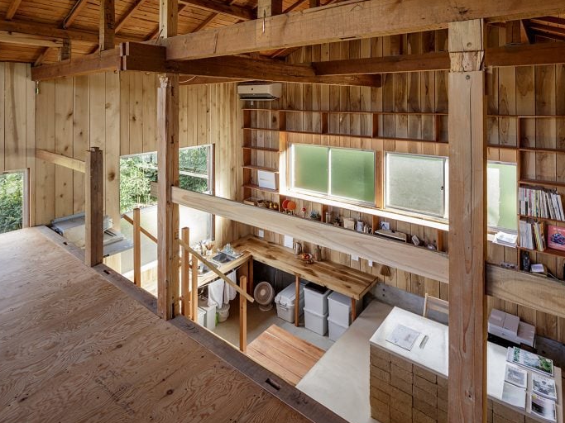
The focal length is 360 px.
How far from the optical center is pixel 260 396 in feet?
6.25

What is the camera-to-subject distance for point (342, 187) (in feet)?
21.9

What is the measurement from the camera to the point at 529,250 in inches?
185

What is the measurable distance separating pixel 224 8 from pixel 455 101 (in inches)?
160

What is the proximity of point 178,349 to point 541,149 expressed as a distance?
4689mm

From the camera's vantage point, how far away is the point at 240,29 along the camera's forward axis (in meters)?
2.02

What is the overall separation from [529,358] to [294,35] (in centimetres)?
341

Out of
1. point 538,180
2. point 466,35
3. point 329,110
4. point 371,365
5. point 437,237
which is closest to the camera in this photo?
point 466,35

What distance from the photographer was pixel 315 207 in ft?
22.8

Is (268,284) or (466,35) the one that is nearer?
(466,35)

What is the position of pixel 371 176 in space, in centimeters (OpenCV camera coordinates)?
(153, -60, 623)

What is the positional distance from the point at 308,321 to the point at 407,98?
4262mm

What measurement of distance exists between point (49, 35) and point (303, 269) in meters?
4.92

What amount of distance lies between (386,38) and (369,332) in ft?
15.2

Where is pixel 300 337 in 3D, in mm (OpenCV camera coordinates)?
(337, 2312, 6635)

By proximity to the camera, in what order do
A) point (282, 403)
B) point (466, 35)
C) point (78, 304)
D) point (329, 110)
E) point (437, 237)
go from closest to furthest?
point (466, 35), point (282, 403), point (78, 304), point (437, 237), point (329, 110)

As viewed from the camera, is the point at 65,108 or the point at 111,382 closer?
the point at 111,382

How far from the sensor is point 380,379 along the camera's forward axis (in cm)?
358

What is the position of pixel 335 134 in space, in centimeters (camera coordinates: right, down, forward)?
(95, -137, 649)

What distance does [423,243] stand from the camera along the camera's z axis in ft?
18.8

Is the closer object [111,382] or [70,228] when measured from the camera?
[111,382]

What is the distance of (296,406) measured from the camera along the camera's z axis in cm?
183

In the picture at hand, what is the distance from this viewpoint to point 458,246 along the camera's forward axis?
131 centimetres
